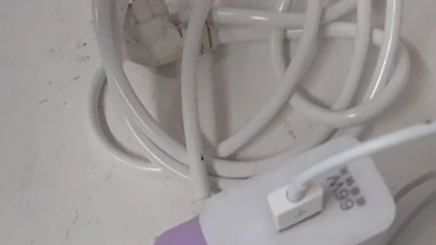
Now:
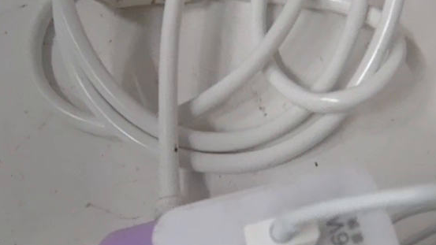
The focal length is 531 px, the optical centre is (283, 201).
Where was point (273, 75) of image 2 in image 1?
[297, 101]
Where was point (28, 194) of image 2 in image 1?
[105, 236]
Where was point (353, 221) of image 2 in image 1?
moved
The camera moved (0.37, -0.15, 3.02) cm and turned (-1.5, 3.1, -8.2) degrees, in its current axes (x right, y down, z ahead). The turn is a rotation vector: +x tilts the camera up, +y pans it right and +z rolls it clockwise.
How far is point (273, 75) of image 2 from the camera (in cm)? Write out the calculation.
Match in image 1: (297, 101)
Lens distortion: small, but non-square pixels can throw off triangulation
Depth by eye ≈ 20.8 cm
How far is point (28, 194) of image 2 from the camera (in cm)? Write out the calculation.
Match in image 1: (105, 236)
Lens distortion: small
With the camera's turn undone = (105, 236) rotated by (1.5, -3.1, 8.2) degrees = (70, 194)
Parallax in x = 70 - 28 = 42 px
Pixels from centre = 70 - 283 = -213 px
Depth = (focal length · move right - pixels from centre · move ahead) / parallax = (531 · 0.37 - (-213) · 3.02) / 42 = (196.47 - (-643.26)) / 42 = 839.73 / 42 = 20.0 cm
